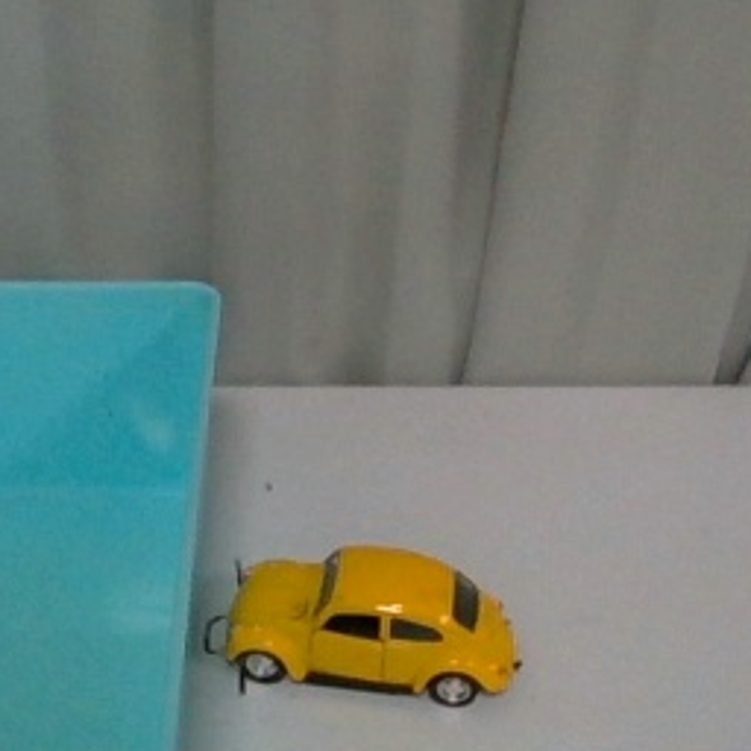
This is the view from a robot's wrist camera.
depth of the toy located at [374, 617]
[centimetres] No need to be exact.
42cm
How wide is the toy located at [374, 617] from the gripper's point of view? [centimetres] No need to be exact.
5cm
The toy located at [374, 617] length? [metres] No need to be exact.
0.10m
